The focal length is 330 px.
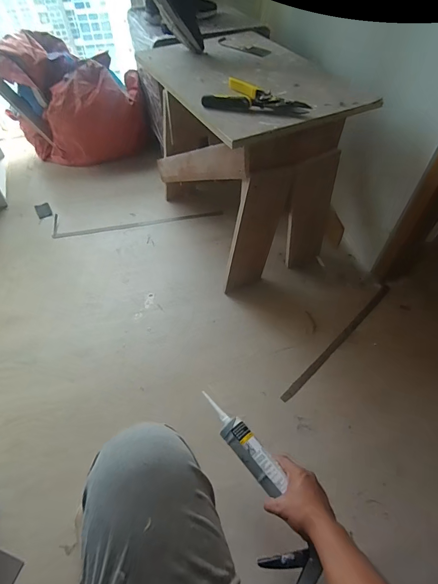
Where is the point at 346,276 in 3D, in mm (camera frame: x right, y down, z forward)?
(437, -55, 1119)

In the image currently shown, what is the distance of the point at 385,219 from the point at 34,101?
1515mm

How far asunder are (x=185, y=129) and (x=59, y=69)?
2.259ft

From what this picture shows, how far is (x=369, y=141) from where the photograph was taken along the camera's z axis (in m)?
0.992

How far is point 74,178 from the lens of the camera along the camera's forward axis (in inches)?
60.09

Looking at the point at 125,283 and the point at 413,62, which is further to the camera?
the point at 125,283

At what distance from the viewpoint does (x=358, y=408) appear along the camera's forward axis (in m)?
0.853

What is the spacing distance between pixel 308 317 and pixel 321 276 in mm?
175

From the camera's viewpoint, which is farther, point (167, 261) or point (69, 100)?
point (69, 100)

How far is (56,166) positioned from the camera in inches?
62.10

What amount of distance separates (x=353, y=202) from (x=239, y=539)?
3.307 feet

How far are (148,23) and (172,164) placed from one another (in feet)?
1.840

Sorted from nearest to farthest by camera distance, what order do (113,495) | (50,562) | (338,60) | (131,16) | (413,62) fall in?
(113,495) < (50,562) < (413,62) < (338,60) < (131,16)

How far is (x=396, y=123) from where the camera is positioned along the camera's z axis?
36.55 inches

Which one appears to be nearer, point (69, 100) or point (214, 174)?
point (214, 174)

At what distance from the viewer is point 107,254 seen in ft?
3.965

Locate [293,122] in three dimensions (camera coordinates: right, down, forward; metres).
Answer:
(0.161, -0.368, 0.704)

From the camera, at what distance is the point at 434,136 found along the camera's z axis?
879 mm

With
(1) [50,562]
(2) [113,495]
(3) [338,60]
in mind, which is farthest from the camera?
(3) [338,60]

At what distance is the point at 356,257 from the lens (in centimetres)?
118.1

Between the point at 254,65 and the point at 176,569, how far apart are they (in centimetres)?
109.7

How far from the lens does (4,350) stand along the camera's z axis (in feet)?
3.092

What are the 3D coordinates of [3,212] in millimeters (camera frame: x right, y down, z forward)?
(-899, -331, 1354)
